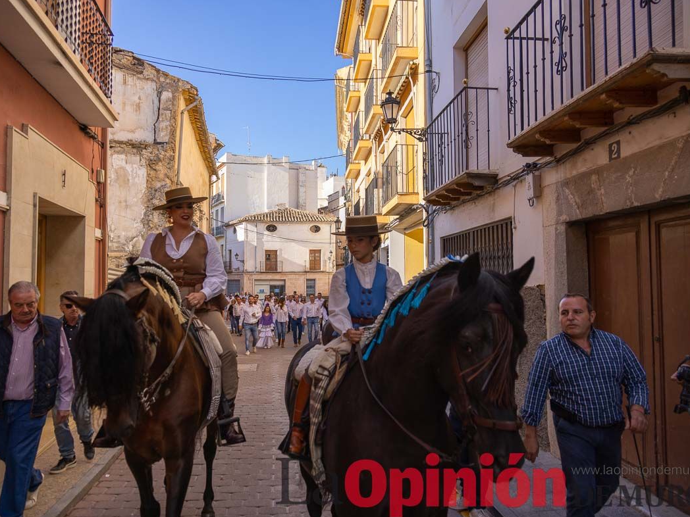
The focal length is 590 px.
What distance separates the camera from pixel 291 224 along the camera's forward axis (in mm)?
53749

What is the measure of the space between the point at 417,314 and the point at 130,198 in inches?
704

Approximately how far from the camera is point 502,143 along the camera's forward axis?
26.3 feet

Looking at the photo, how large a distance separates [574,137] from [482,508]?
356 centimetres

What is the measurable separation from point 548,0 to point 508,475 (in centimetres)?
612

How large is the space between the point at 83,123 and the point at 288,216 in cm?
4489

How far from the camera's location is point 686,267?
4.67 metres

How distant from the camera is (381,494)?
294 centimetres

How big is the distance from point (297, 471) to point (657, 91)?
4.85 meters

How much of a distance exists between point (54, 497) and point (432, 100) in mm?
9514

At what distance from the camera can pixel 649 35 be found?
14.1 ft

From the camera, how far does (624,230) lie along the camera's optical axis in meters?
5.58

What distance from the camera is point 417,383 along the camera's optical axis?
2.79m

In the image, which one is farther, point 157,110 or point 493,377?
point 157,110

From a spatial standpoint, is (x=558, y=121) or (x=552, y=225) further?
(x=552, y=225)

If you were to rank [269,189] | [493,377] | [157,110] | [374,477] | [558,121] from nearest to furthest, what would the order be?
[493,377] → [374,477] → [558,121] → [157,110] → [269,189]

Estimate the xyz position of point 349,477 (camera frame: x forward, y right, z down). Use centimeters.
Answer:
(304, 3, 113)

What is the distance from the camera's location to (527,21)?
633cm

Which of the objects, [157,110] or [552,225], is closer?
[552,225]

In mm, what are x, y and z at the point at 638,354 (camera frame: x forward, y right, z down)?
(5386, 2692, 877)

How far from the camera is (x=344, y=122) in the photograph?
113 ft

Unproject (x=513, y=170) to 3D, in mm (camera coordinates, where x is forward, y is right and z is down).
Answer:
(7546, 2168, -1128)

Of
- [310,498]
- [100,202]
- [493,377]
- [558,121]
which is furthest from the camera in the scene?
[100,202]
